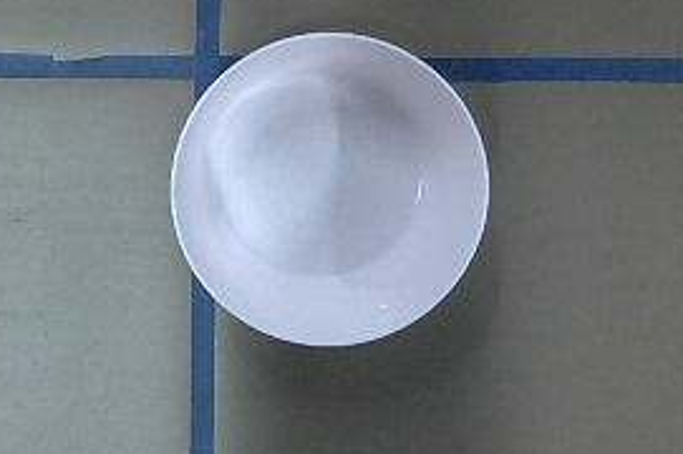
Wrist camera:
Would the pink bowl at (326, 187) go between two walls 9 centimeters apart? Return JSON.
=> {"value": false}
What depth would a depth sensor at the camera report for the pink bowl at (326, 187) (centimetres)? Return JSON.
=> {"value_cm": 48.1}
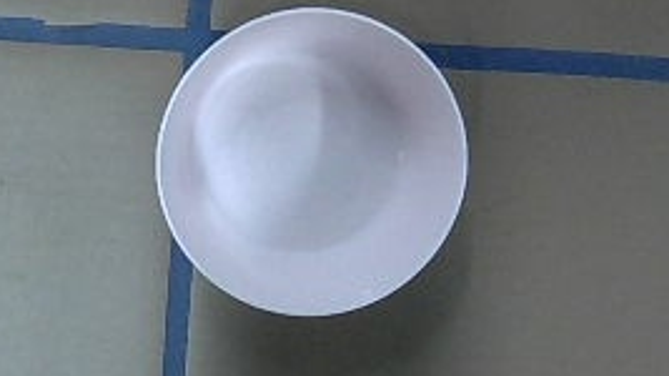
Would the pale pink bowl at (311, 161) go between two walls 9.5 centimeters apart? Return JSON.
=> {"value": false}
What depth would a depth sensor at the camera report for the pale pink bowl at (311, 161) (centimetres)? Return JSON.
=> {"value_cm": 48.7}
